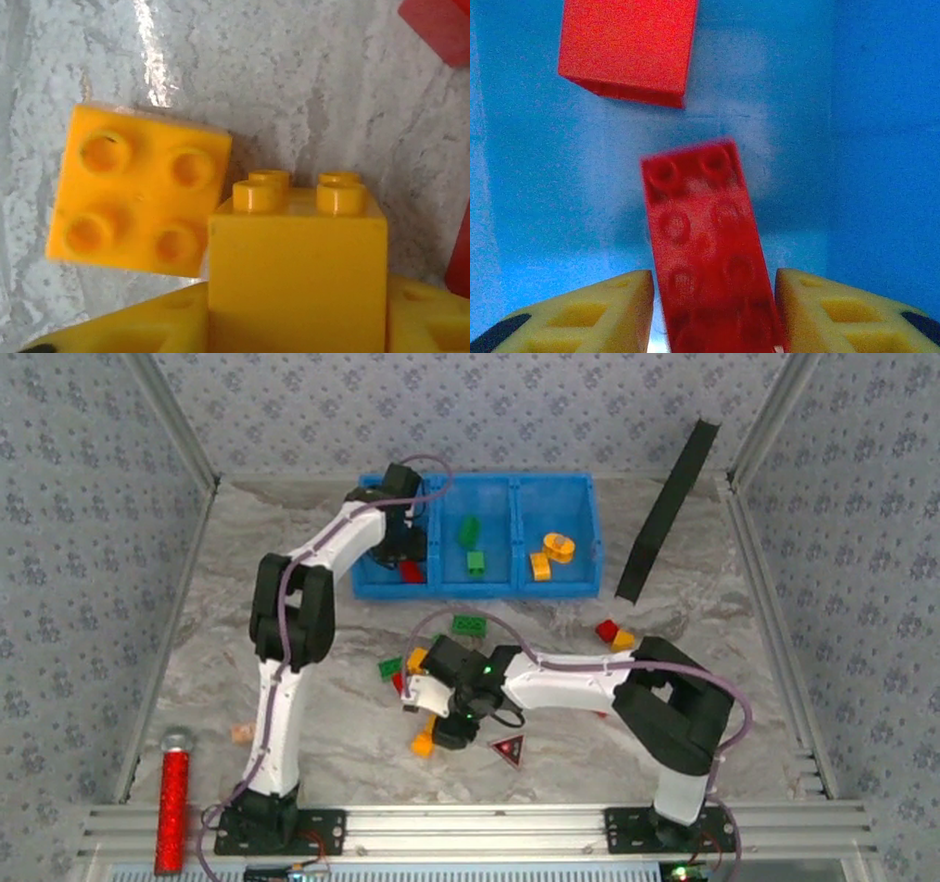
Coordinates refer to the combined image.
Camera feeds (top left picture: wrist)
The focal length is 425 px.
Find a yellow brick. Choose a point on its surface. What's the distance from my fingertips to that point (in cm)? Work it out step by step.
Where the fingertips would meet: at (298, 298), depth ≈ 9.3 cm
Yellow brick: at (298, 248), depth ≈ 7.5 cm
Forward = object depth - fingertip depth = 7.5 - 9.3 = -1.8 cm
Right of the fingertips ≈ 0.0 cm
Down from the fingertips ≈ -1.6 cm
Distance = √(forward² + right² + down²) = √((-1.8)² + 0.0² + (-1.6)²) = 2.4 cm
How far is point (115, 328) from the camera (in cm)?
7.0
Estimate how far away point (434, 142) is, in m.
0.101
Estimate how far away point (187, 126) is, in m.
0.096
